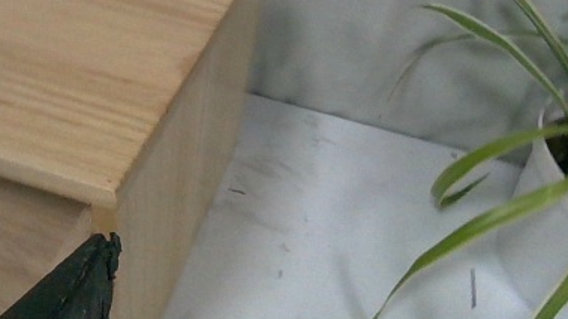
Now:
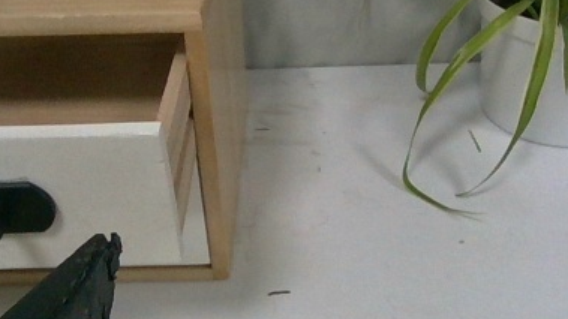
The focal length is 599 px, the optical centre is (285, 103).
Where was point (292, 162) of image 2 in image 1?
[254, 254]
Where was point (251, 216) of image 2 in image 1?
out of view
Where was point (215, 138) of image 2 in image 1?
[117, 307]
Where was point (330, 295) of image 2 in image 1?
out of view
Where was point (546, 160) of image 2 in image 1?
out of view
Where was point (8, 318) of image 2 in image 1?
on the gripper
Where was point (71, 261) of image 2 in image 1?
on the gripper
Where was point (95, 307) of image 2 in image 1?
on the gripper
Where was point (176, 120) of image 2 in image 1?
out of view
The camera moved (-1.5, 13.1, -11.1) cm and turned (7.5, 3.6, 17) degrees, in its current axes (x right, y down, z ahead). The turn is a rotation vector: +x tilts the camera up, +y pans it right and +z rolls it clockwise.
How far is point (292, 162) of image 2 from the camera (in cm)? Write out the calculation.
Match in image 1: (254, 254)
Lens distortion: small
Without the rotation = (254, 254) rotated by (-7.5, -3.6, -17) degrees = (274, 349)
Shift in y = 349 - 162 = 187 px
Pixels from centre = 349 - 103 = 246 px
Depth = (focal length * move down - pixels from centre * move ahead) / shift = (599 * 13.1 - 246 * (-11.1)) / 187 = (7846.9 - (-2730.6)) / 187 = 10577.5 / 187 = 56.6 cm
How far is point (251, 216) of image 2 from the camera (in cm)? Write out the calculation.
Match in image 1: out of view, so can't triangulate
Depth by eye: about 50.0 cm
